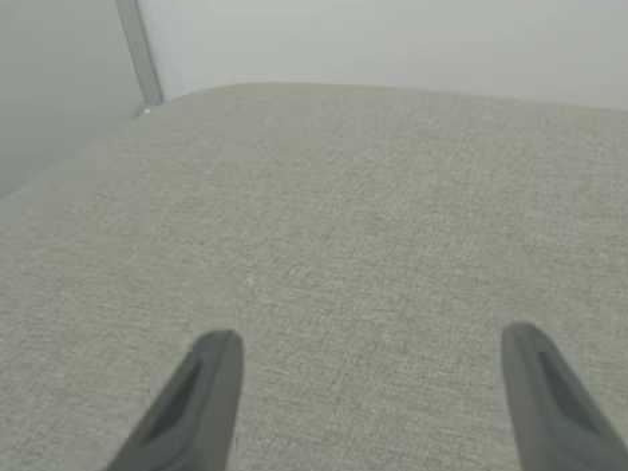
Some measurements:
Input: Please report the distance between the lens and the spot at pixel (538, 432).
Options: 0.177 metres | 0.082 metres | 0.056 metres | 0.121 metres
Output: 0.082 metres
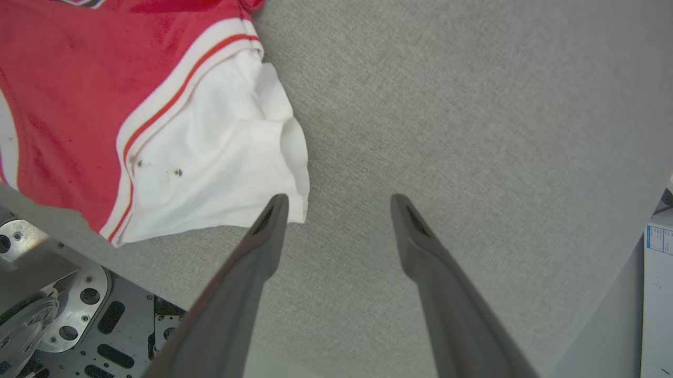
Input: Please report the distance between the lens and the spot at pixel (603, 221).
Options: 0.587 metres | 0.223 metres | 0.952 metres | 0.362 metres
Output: 0.223 metres
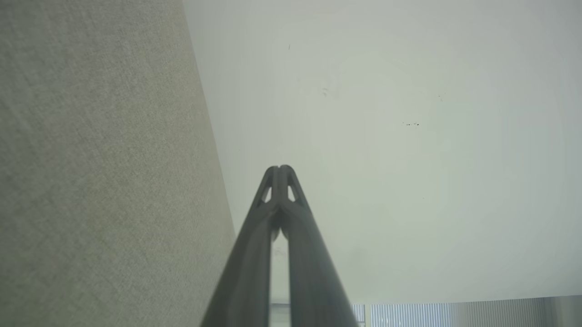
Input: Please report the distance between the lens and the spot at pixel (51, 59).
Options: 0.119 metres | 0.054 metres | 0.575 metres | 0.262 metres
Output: 0.119 metres
